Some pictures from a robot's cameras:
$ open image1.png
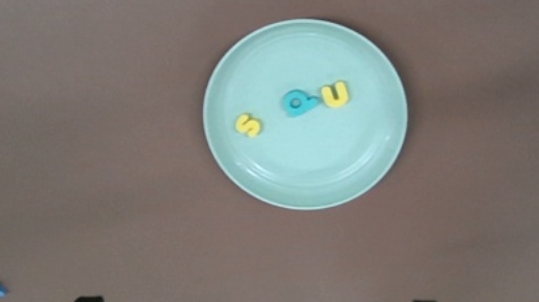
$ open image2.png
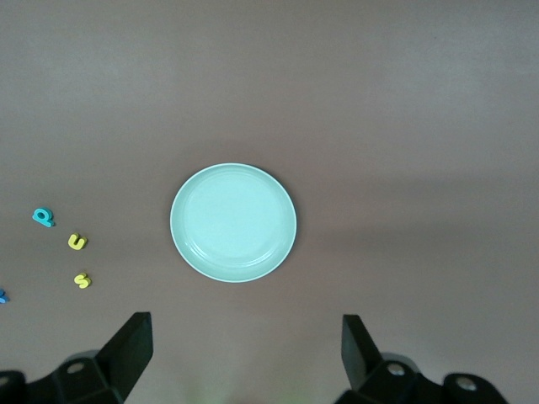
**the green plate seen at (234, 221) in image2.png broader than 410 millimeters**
no

